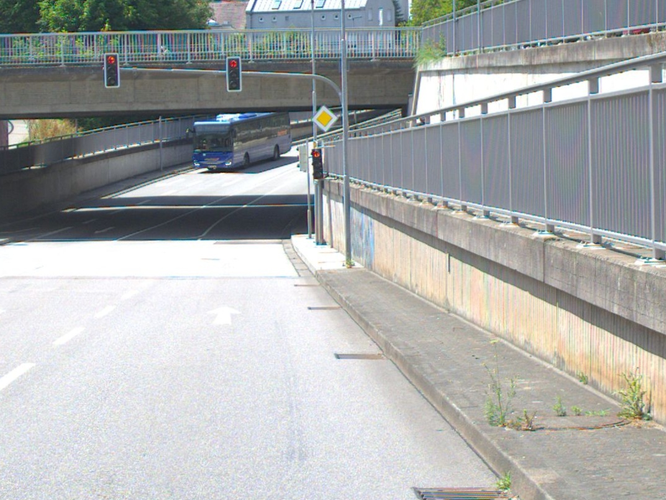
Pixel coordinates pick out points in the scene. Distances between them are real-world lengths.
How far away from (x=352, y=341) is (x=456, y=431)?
9.12m

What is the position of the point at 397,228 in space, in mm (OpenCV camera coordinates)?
(1246, -404, 40869)

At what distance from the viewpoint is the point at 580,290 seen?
16.5 metres

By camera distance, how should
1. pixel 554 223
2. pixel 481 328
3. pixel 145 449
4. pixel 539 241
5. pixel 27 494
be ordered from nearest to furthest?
1. pixel 27 494
2. pixel 145 449
3. pixel 539 241
4. pixel 554 223
5. pixel 481 328

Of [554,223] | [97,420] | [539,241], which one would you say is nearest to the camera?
[97,420]

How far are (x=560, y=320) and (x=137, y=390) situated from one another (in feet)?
12.3

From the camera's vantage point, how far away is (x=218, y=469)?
12260 mm

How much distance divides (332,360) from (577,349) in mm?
3895

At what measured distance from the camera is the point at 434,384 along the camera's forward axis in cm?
1793

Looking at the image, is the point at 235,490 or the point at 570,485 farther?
the point at 235,490

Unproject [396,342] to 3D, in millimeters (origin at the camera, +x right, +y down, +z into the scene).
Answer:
(681, 994, 22920)

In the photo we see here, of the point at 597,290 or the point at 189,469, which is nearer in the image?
the point at 189,469

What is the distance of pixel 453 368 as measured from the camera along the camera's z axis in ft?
58.7

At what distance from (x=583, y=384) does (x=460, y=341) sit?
16.6 feet

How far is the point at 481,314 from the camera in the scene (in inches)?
984

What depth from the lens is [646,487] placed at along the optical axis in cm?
1036

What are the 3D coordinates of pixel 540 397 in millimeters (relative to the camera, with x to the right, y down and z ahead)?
(1467, 1034, 15057)

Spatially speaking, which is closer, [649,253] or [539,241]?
[649,253]

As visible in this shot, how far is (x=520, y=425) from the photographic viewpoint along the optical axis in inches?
518

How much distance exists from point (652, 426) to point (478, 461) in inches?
46.2

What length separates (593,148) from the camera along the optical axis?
16.7 meters

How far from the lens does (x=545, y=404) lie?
14.6m

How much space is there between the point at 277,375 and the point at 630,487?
8496mm
